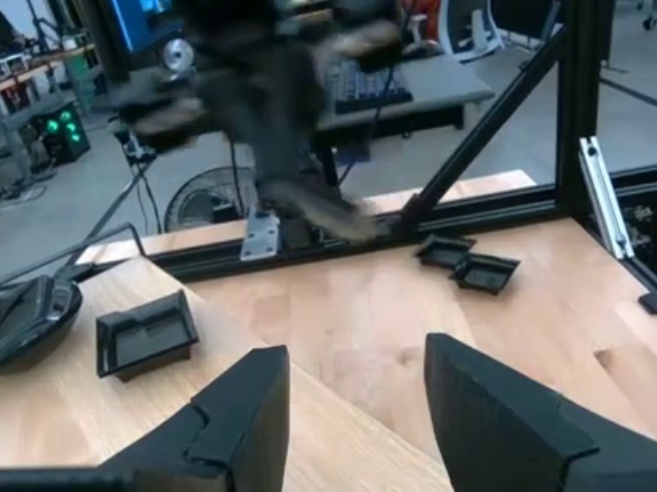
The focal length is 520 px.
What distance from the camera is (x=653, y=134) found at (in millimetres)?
2711

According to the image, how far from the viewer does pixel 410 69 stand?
1233 mm

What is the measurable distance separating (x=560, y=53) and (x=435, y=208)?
0.766 feet

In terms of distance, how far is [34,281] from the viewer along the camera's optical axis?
37.9cm

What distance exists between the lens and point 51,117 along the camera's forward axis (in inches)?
162.24

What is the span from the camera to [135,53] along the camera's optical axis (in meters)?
1.008

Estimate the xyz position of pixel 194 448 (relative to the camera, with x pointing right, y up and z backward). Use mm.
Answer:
(-16, -24, -60)

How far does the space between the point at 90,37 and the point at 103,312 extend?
2.587 feet

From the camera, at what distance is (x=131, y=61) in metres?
1.005

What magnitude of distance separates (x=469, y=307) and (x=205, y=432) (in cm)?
51.8

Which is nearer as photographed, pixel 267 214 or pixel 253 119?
pixel 253 119

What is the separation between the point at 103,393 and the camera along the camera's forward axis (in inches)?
12.13

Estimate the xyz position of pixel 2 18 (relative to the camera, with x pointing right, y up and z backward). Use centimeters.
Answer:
(-274.2, 191.6, -424.3)

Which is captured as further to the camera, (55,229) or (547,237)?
(55,229)

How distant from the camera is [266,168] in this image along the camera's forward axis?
28.7cm

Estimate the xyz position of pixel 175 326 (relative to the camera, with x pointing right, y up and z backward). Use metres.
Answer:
(-0.101, -0.053, -0.334)

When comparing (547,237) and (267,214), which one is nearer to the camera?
(547,237)

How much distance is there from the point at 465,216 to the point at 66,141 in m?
4.304

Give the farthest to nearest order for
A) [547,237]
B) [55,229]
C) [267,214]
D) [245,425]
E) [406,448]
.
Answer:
[55,229] > [267,214] > [547,237] > [406,448] > [245,425]

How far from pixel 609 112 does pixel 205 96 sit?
3.334 m

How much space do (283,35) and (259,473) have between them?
26.3cm

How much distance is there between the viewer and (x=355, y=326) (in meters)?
0.560

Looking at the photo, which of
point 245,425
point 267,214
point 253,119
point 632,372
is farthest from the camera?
point 267,214
